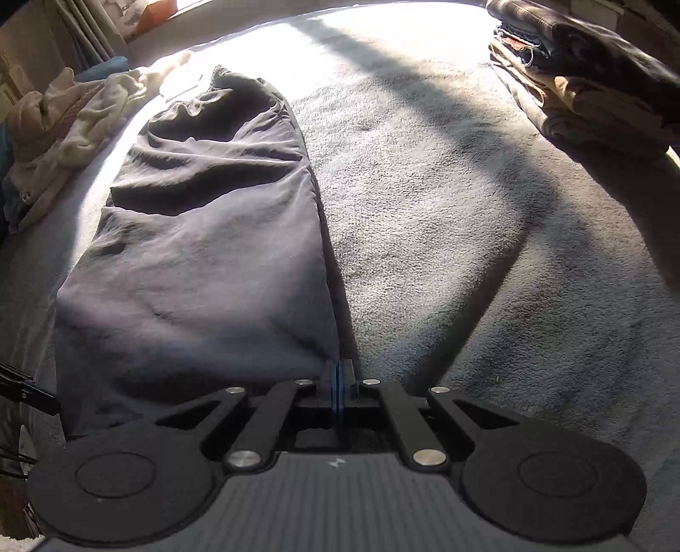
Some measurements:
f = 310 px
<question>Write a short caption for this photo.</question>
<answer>A gripper at the edge of a dark grey cloth on a sunlit, fuzzy surface.</answer>
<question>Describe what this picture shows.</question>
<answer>A gripper is positioned over a soft, fuzzy grey surface where a dark grey piece of fabric is laid out, with a rumpled pile of cloth at the upper left and a neat stack of folded fabric at the upper right, all lit by patches of sunlight.</answer>
<question>Report the depth value at the point at (110, 116).</question>
<answer>49 centimeters</answer>
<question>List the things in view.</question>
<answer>A black and grey gripper, a dark grey piece of fabric, a fuzzy grey covering, a rumpled pile of cloth and a stack of folded fabric.</answer>
